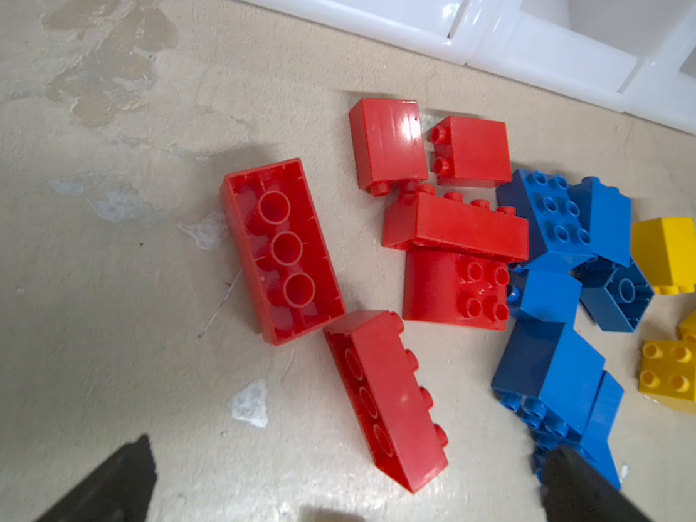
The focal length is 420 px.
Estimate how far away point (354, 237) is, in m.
0.206
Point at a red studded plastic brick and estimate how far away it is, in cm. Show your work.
Location: (268, 200)
Edges: (257, 169), (307, 333)
Size in pixels = √((307 − 257)² + (333 − 169)²) = 171 px
Actual size ≈ 6.5 cm
Depth = focal length × actual size / size in pixels = 420 × 6.5 / 171 = 16.0 cm
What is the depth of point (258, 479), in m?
0.171
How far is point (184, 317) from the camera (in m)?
0.170
